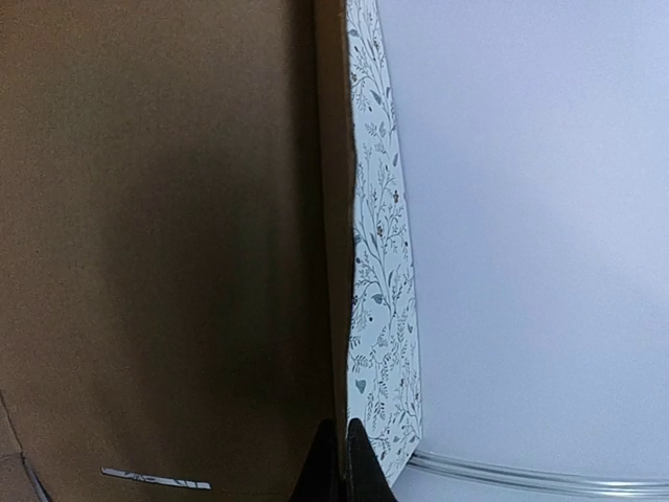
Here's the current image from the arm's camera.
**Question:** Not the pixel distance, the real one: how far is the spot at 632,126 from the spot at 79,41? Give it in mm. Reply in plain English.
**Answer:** Roughly 573 mm in a straight line.

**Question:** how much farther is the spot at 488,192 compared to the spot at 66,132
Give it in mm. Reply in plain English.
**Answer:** The spot at 488,192 sits 365 mm further back.

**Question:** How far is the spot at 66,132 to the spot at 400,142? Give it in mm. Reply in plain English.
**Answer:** Just about 487 mm.

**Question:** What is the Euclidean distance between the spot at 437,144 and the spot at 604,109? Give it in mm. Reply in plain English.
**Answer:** About 259 mm, straight-line.

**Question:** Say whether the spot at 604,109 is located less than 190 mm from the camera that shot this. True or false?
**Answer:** false

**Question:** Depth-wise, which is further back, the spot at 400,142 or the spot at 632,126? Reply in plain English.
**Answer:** Looks like the spot at 400,142.

